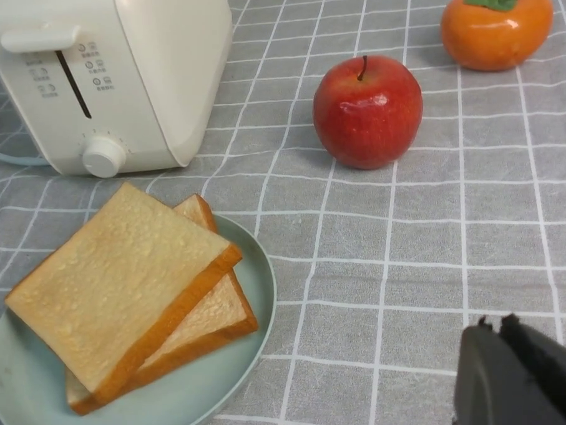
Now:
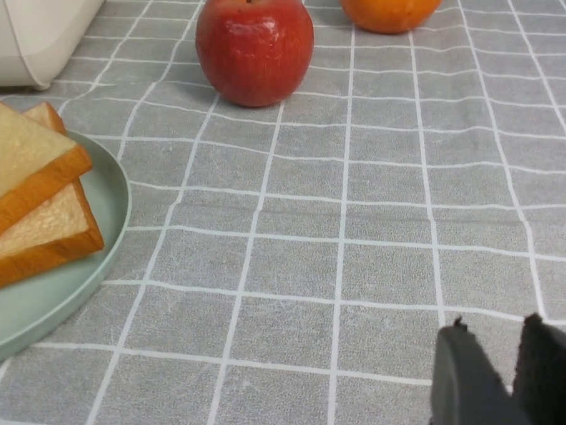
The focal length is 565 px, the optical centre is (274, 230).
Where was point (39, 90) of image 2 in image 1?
[181, 168]
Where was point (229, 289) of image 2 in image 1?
[366, 362]
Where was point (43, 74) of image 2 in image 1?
[185, 158]
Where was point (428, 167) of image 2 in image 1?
[545, 224]
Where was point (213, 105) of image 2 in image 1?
[332, 170]
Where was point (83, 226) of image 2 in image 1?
[242, 315]
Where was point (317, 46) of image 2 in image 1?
[424, 93]
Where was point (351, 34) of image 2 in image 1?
[456, 74]
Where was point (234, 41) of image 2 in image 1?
[349, 120]
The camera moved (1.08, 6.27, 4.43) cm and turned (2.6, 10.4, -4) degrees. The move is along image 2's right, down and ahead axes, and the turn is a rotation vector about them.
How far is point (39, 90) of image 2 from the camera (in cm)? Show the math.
Match in image 1: (181, 168)
Lens distortion: small
With the camera's turn undone = (181, 168) rotated by (-2.6, -10.4, 4) degrees = (76, 181)
Disparity in y = 181 - 90 = 91 px
Pixels from centre = 181 - 230 = -49 px
Depth = (focal length * move down - pixels from centre * move ahead) / disparity = (565 * 6.27 - (-49) * 4.43) / 91 = (3542.55 - (-217.07)) / 91 = 3759.62 / 91 = 41.3 cm
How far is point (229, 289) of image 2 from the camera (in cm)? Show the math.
Match in image 1: (366, 362)
Lens distortion: small
With the camera's turn undone = (366, 362) rotated by (-2.6, -10.4, 4) degrees = (253, 390)
Disparity in y = 390 - 289 = 101 px
Pixels from centre = 390 - 230 = 160 px
Depth = (focal length * move down - pixels from centre * move ahead) / disparity = (565 * 6.27 - 160 * 4.43) / 101 = (3542.55 - 708.8) / 101 = 2833.75 / 101 = 28.1 cm
